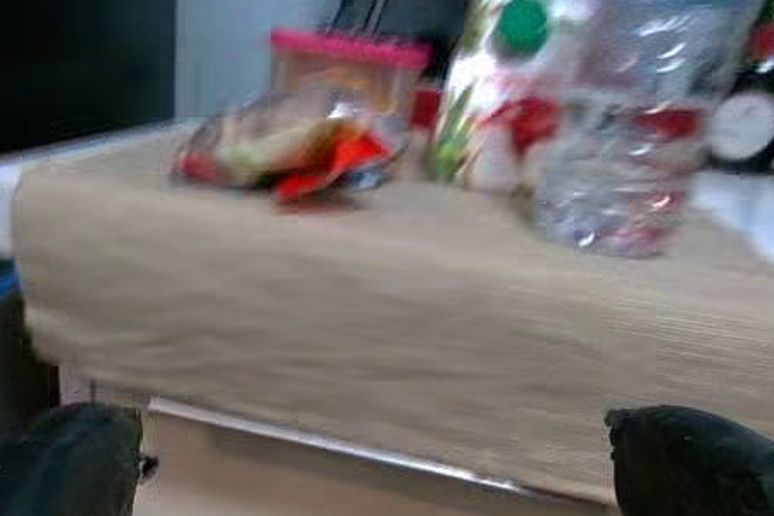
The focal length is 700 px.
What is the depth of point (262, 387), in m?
0.295
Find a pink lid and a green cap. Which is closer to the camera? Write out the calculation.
Pink lid: pixel (378, 54), depth ≈ 38.2 cm
Green cap: pixel (523, 21), depth ≈ 33.3 cm
Depths: 33.3 < 38.2
Closer: green cap
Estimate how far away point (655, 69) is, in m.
0.269
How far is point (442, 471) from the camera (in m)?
0.301
